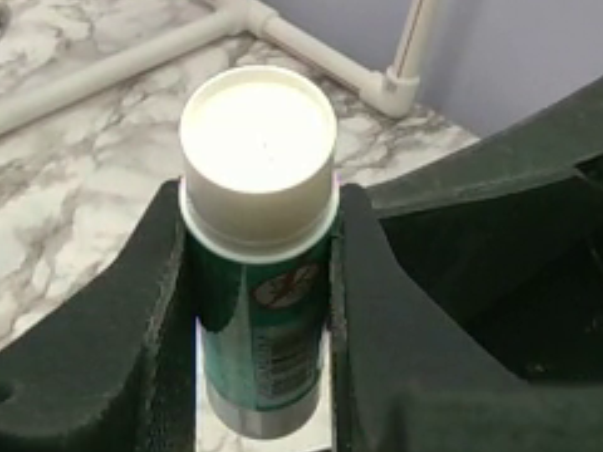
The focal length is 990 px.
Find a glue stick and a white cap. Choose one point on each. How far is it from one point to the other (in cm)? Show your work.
Glue stick: pixel (260, 199), depth: about 10.7 cm
White cap: pixel (260, 129), depth: about 11.0 cm
Offset in the image plane: about 0.7 cm
Depth offset = 11.0 - 10.7 = 0.3 cm
Distance = sqrt(offset in the image plane^2 + depth offset^2) = sqrt(0.7^2 + 0.3^2) = 0.8 cm
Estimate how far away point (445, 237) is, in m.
0.193
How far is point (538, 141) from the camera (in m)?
0.198
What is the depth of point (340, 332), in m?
0.089
